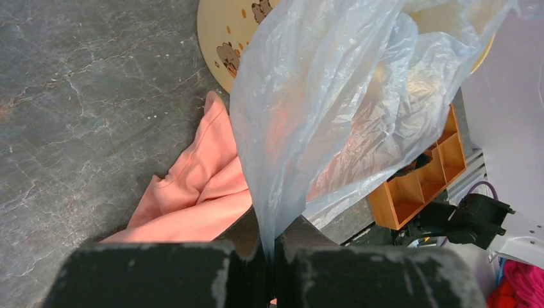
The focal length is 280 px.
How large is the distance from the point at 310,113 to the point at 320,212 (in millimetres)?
61

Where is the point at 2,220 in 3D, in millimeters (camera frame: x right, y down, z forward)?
(-263, 63, 264)

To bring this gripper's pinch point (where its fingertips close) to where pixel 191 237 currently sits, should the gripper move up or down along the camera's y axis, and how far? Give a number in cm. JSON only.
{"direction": "down", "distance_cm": 7.6}

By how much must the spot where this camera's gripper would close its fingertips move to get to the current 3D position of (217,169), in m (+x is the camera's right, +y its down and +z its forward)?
(-0.073, 0.000, 0.204)

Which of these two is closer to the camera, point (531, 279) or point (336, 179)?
point (336, 179)

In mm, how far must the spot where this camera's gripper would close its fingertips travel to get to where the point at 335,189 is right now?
34

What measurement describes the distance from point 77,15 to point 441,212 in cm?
64.0

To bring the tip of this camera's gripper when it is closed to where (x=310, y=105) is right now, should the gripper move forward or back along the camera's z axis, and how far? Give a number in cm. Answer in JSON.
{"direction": "back", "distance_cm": 4.7}

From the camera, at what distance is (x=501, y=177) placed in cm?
71.9

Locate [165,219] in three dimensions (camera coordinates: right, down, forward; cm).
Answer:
(-11.6, 6.8, 29.0)

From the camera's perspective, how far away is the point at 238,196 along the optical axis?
1.148ft

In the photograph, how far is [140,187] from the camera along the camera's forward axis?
324 millimetres

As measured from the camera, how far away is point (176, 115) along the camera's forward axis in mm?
344

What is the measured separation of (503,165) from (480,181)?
6.7 cm

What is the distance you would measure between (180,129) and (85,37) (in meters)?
0.138

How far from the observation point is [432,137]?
16.4 cm

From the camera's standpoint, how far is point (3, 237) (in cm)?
26.5

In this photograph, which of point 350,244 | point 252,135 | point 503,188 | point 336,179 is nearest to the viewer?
point 252,135

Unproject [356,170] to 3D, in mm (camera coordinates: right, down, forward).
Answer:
(45, 9, 156)

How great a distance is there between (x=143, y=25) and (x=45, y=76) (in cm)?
11.6

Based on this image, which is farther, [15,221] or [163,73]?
[163,73]

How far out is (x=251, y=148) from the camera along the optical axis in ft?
0.329

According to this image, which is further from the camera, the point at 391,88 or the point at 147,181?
the point at 147,181

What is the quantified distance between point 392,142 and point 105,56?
31.4cm

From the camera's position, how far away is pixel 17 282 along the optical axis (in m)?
0.270

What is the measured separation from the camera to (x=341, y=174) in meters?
0.153

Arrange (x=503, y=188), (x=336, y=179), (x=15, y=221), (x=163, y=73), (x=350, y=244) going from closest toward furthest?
(x=336, y=179), (x=15, y=221), (x=163, y=73), (x=350, y=244), (x=503, y=188)
